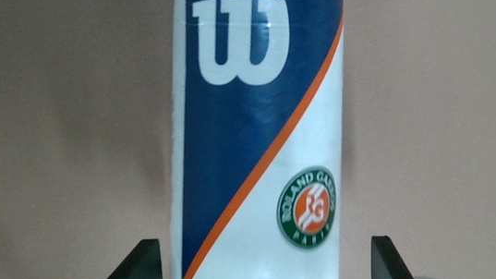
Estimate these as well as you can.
tip-to-can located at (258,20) offset: left 0.0 cm, then up 9.5 cm, then back 3.6 cm
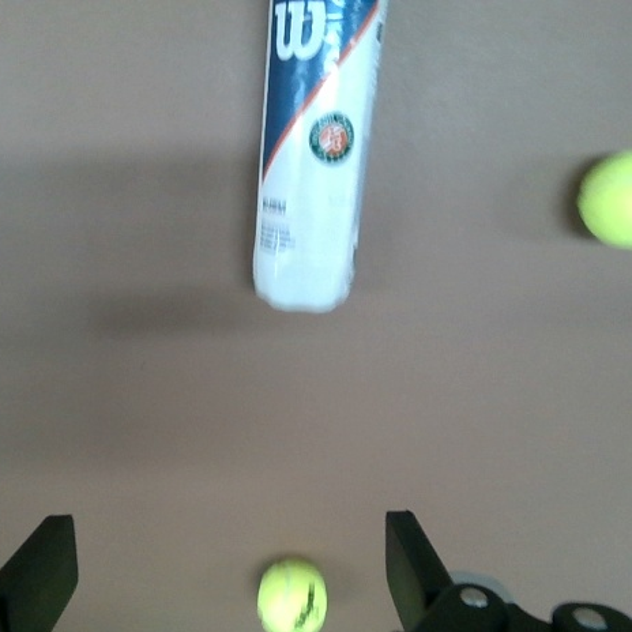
tip-to-can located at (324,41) offset: right 4.7 cm, then up 21.1 cm, then forward 17.0 cm
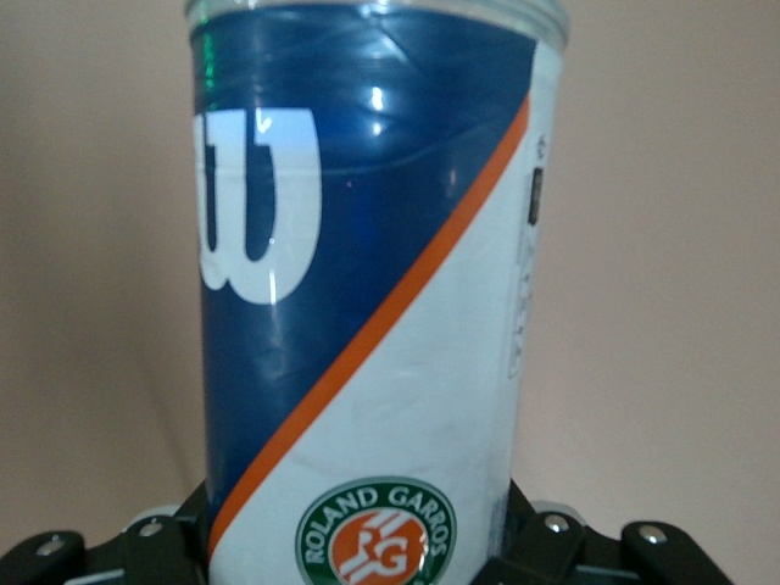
tip-to-can offset: right 0.7 cm, then up 9.5 cm, then back 7.6 cm
